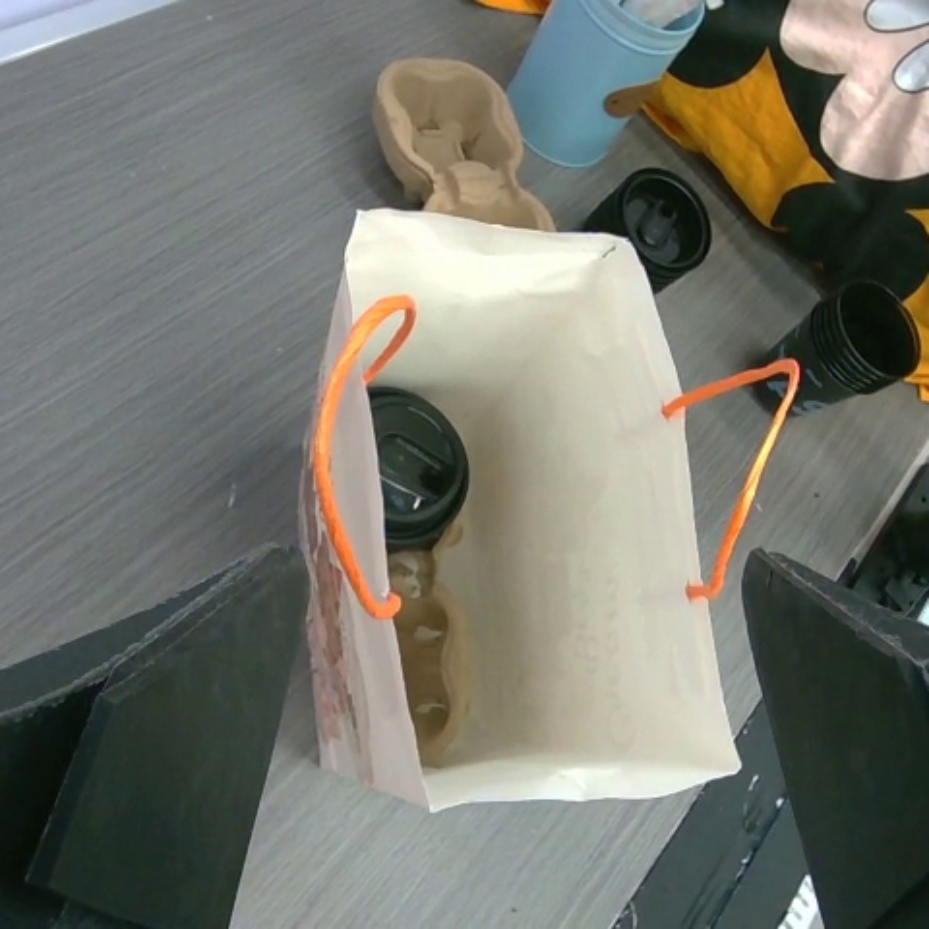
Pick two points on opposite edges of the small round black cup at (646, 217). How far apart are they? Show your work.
Physical size ≈ 8.9 cm
Edge pixels: (615, 190), (699, 262)
Apparent size = √((699 − 615)² + (262 − 190)²) = 111 px
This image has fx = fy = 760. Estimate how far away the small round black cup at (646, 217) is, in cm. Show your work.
Depth = focal length × physical size / apparent size = 760 × 8.9 / 111 = 60.9 cm
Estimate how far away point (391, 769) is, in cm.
24.9
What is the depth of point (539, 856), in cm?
49.3
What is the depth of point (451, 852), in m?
0.473
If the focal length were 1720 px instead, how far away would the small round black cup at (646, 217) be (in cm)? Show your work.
Depth = focal length × physical size / apparent size = 1720 × 8.9 / 111 = 137.9 cm
